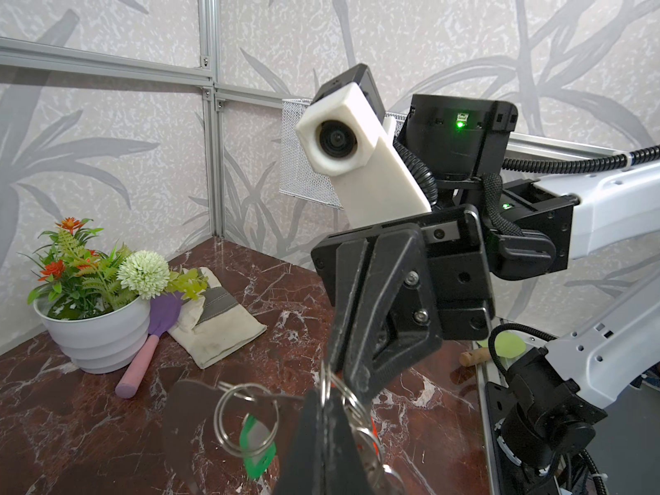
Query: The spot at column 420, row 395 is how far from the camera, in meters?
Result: In this image, the depth of the spot at column 420, row 395 is roughly 0.468 m.
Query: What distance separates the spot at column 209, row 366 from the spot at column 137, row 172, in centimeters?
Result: The distance of the spot at column 209, row 366 from the spot at column 137, row 172 is about 42.4 cm.
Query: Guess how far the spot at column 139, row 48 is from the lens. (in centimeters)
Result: From the lens, the spot at column 139, row 48 is about 52.6 cm away.
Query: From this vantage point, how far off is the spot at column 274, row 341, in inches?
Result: Measured from the camera, the spot at column 274, row 341 is 20.3 in away.
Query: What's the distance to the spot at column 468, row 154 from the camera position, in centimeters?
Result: The depth of the spot at column 468, row 154 is 19.9 cm.
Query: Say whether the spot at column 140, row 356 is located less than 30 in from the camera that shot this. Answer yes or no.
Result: Yes
